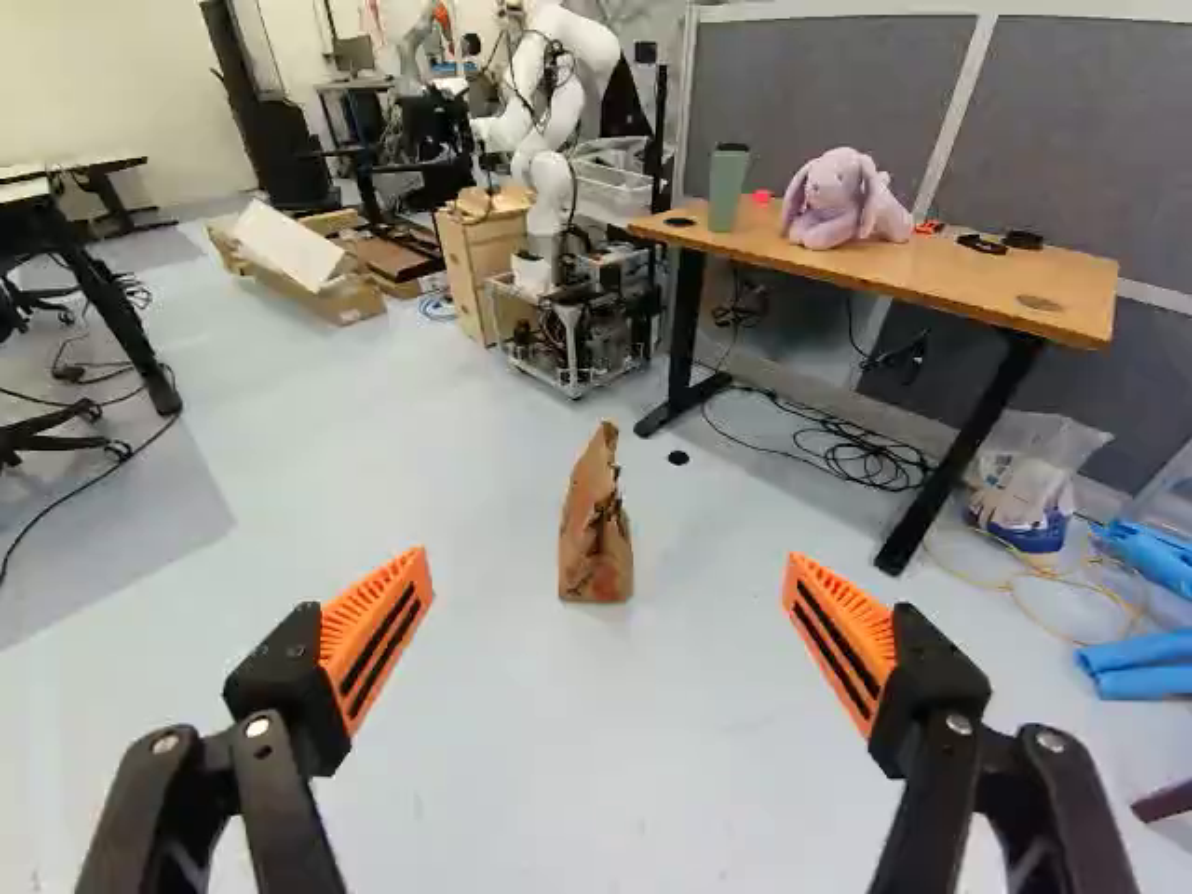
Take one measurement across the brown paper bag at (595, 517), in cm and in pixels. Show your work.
True span ≈ 43.8 cm
Opposite edges: (595, 429), (595, 602)
Apparent span = 602 - 429 = 173 px
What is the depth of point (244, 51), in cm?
300.8
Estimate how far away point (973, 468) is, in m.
1.295
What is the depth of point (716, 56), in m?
1.446
